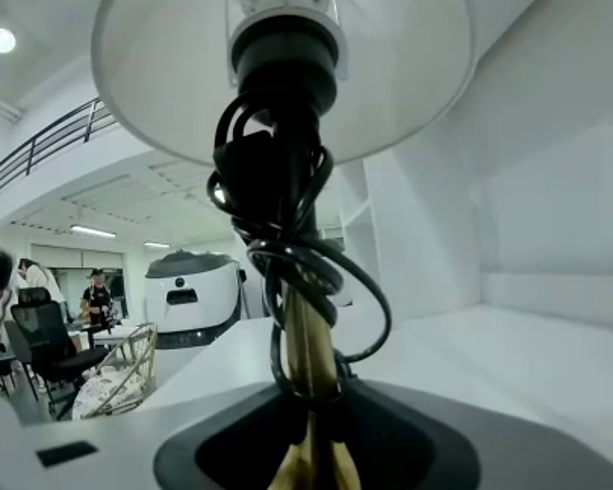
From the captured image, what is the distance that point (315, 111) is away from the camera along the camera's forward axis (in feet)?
0.339

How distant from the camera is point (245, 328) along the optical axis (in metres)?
0.550

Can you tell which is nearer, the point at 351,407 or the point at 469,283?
the point at 351,407

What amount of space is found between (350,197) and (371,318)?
1.217ft

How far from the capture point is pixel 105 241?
186.83 inches

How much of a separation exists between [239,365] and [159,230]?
577.4 centimetres

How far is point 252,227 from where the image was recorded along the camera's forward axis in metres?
0.093

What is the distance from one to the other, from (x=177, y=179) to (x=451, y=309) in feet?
12.888

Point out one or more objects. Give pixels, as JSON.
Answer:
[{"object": "black cord", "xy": [280, 209]}]

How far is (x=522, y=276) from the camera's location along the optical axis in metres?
0.299

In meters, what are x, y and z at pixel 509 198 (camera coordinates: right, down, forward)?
(0.376, -0.095, 0.341)

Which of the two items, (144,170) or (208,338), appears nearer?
(208,338)

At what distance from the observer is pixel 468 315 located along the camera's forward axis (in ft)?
1.148

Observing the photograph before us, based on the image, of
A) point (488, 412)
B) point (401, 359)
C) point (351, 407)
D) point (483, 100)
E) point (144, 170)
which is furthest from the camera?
point (144, 170)

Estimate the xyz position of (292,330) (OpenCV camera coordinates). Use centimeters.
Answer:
(-0.6, 3.7, 9.4)

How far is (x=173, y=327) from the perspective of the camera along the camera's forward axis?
1.067 metres

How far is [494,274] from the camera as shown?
36.9 cm

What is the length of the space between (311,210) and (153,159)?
3261mm
